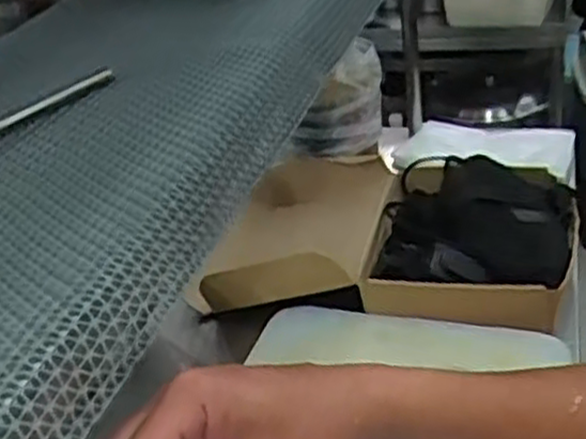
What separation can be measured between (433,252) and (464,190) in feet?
0.458

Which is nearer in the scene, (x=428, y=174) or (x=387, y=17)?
(x=428, y=174)

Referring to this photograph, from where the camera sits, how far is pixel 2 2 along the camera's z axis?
7.933ft

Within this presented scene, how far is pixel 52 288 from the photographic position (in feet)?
2.326

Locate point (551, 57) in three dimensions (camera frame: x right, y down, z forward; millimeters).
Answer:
(695, -438, 2152)

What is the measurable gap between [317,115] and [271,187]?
0.403 feet

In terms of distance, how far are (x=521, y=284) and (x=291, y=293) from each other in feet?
0.870

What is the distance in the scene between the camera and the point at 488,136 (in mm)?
1269

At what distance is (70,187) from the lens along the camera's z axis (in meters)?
0.710

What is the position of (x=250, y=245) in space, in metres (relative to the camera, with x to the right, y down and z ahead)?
(-0.060, 0.037, 1.173)

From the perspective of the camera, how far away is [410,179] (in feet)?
3.606

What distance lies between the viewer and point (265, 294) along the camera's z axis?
3.188 ft

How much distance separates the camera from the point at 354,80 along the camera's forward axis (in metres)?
1.254

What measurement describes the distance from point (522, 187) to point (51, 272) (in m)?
0.596

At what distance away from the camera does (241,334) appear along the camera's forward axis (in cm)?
99.8

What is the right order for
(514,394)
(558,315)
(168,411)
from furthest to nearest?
(558,315), (514,394), (168,411)

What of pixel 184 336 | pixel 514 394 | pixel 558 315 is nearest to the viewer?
pixel 514 394

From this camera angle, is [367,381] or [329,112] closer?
[367,381]

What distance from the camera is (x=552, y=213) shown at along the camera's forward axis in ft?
3.242

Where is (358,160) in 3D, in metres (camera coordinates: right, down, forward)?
(0.090, -0.081, 1.111)

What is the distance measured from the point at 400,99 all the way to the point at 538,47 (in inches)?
15.27

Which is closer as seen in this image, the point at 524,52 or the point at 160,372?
the point at 160,372

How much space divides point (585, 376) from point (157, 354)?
675 millimetres
